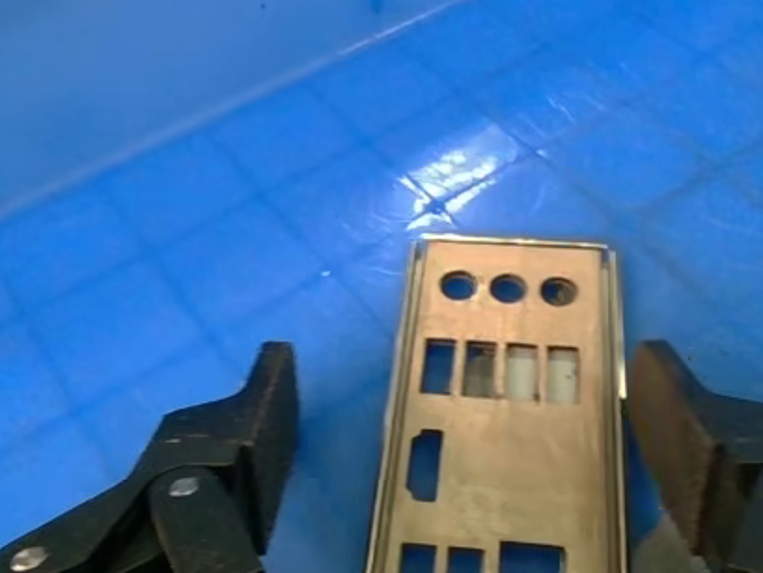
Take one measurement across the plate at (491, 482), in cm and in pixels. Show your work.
Real size ≈ 5.5 cm
Edge pixels: (379, 484), (624, 480)
Size in pixels = sqrt((624 - 379)^2 + (484 - 480)^2) = 245 px
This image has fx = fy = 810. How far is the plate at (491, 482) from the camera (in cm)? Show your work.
Depth = focal length * real size / size in pixels = 810 * 5.5 / 245 = 18.2 cm
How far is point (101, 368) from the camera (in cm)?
21.8
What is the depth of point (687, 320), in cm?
21.2
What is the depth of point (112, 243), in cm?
24.8
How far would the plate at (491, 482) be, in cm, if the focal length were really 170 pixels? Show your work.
Depth = focal length * real size / size in pixels = 170 * 5.5 / 245 = 3.8 cm
